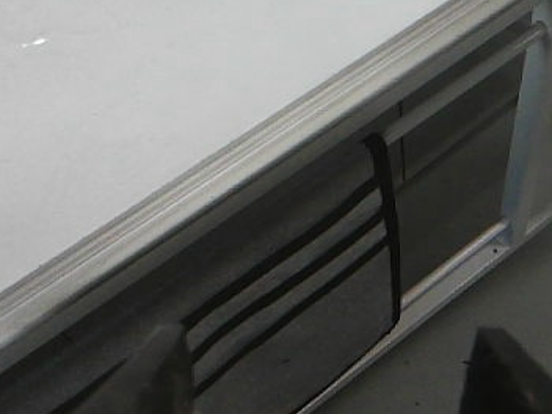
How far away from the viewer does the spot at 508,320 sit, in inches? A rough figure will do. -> approx. 45 inches
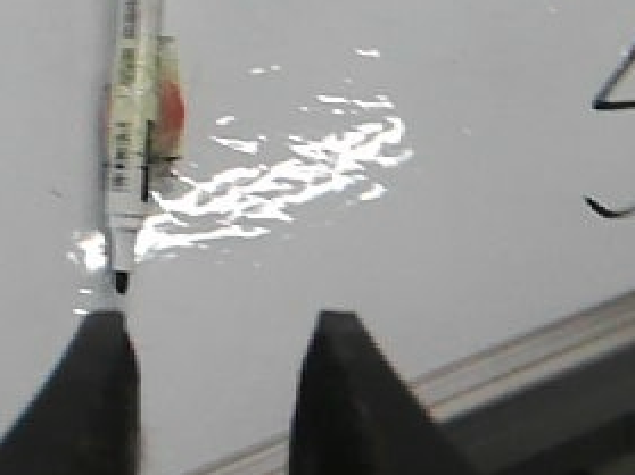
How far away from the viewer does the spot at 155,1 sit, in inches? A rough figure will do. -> approx. 15 inches
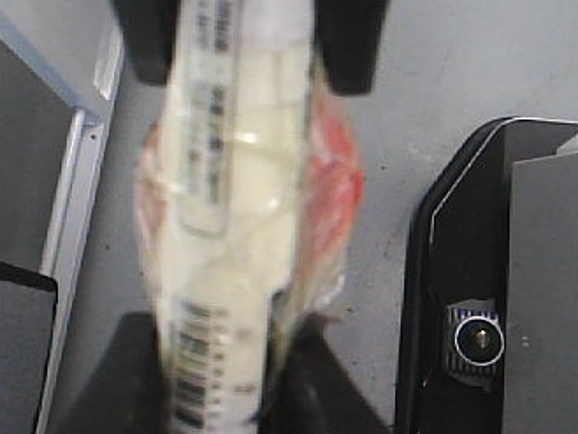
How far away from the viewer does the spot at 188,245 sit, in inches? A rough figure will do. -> approx. 4 inches
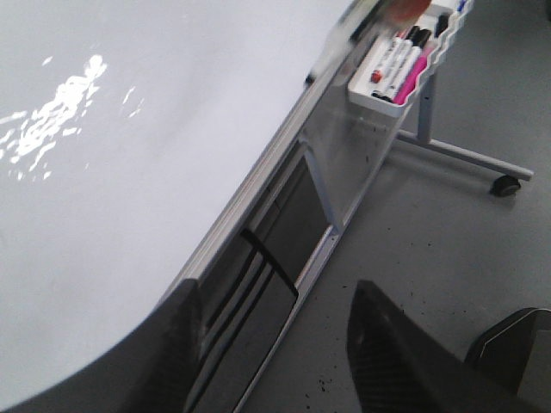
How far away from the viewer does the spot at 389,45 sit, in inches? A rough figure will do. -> approx. 24 inches
